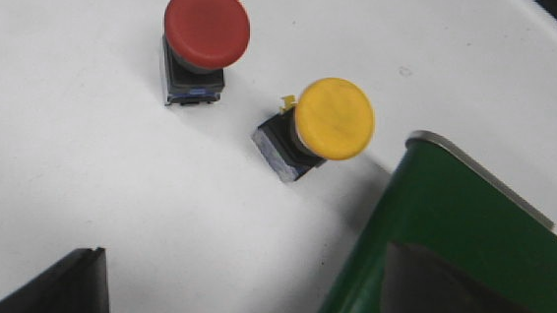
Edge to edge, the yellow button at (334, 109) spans 3.7 centimetres.
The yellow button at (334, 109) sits 21.9 centimetres from the camera.
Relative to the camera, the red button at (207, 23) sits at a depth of 21.2 centimetres.
